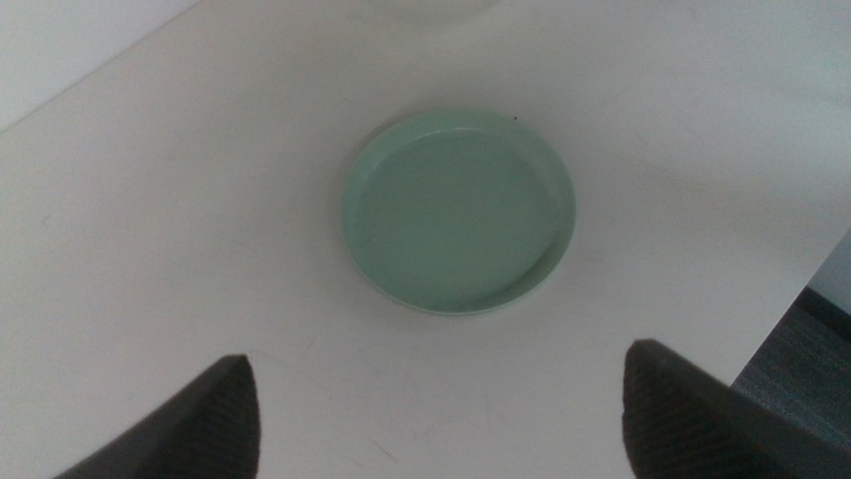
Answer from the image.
Input: Can you estimate how wide the green bowl actually is?
A: 7.5 inches
B: 31.1 inches
C: 15.3 inches
Output: A
Input: Work out how far the green bowl is from the camera's viewpoint.
A: 19.9 inches
B: 76.4 inches
C: 31.2 inches
D: 48.8 inches
Output: A
